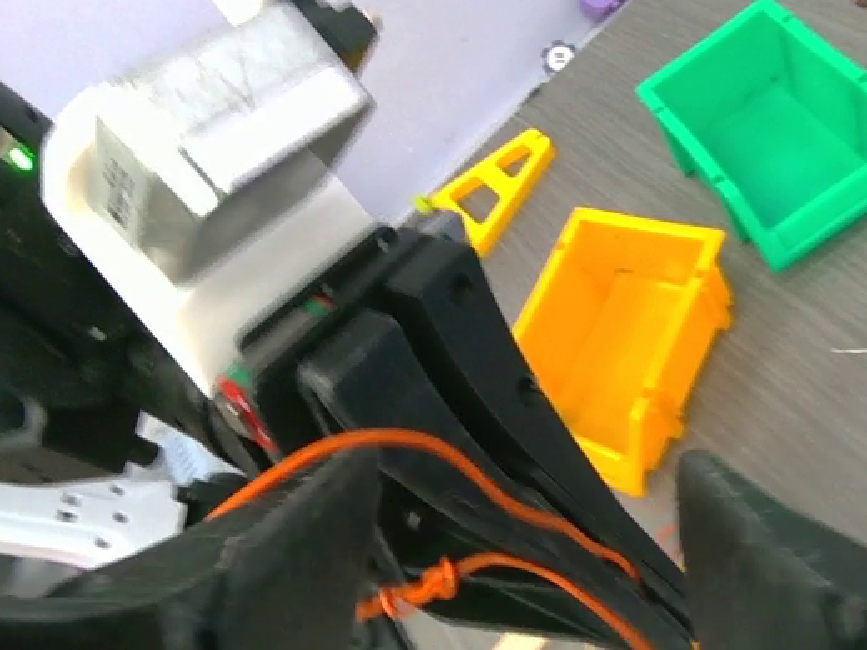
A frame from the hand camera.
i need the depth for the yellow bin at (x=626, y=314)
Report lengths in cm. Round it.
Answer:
57
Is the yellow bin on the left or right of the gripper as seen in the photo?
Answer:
right
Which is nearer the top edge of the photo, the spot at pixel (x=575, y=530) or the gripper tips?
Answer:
the gripper tips
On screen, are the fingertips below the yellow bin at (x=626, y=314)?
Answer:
yes
